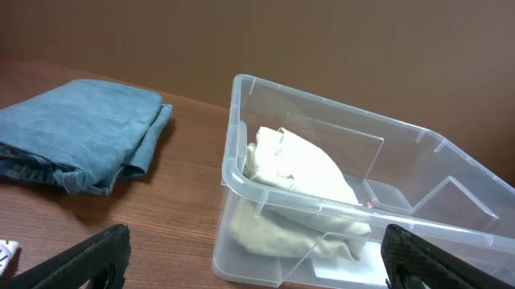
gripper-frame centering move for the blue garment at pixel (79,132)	Left by 21 cm / down by 5 cm
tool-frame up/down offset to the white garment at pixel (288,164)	Down by 10 cm
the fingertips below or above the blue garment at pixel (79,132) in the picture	Below
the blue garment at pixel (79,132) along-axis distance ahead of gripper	21 cm
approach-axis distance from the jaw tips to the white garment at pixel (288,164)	22 cm
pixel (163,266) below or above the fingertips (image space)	Below
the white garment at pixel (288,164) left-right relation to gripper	Right
